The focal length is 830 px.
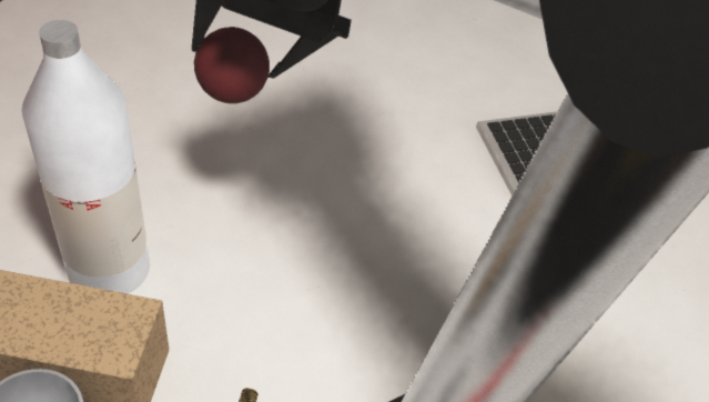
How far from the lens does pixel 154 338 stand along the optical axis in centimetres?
76.7

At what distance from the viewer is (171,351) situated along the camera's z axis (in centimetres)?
83.6

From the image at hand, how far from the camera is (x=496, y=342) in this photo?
444 millimetres

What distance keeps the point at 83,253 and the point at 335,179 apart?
1.075 ft

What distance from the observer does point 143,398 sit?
0.76 m

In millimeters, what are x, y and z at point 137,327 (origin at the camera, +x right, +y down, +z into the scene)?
(-197, 114, 749)

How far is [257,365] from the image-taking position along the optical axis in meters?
0.83

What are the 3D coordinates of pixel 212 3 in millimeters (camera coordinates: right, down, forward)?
(-113, -157, 668)

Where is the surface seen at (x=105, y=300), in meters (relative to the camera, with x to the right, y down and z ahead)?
(-0.230, 0.092, 0.764)

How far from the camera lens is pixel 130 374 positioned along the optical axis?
2.348 feet

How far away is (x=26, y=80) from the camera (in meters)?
1.08

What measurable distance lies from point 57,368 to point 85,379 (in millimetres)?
27

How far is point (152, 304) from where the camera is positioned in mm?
766

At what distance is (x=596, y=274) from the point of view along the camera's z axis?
372 mm
